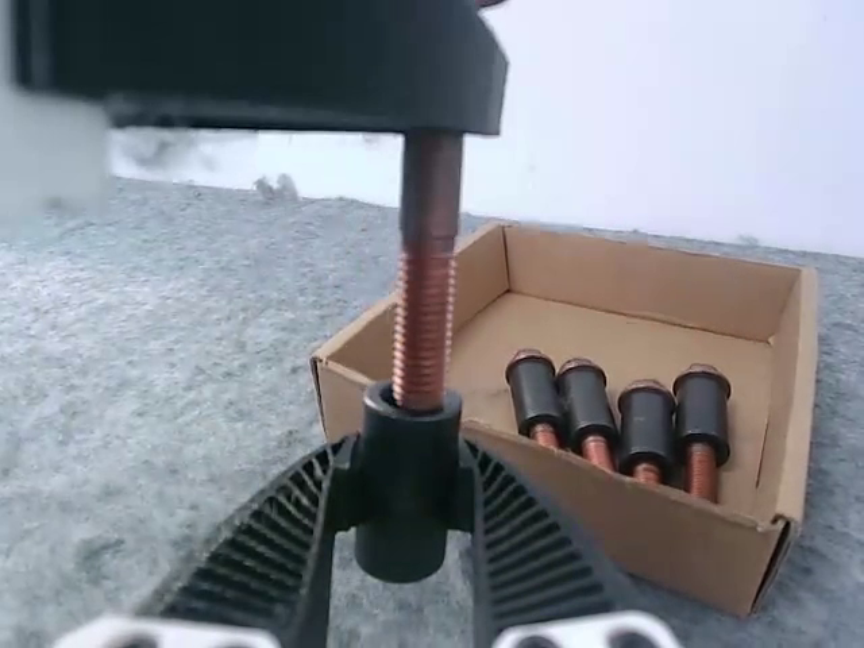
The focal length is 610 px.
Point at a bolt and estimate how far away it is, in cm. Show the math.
Pixel: (704, 390)
Opposite edges: (677, 433), (726, 433)
Apparent span = 726 − 677 = 49 px
True span ≈ 1.7 cm
Depth = focal length × true span ÷ apparent span = 610 × 1.7 ÷ 49 = 21.2 cm
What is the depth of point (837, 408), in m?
0.246
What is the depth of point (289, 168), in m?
0.508
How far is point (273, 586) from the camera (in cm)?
8.3
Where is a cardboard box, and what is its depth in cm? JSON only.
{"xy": [650, 311], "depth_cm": 30.8}
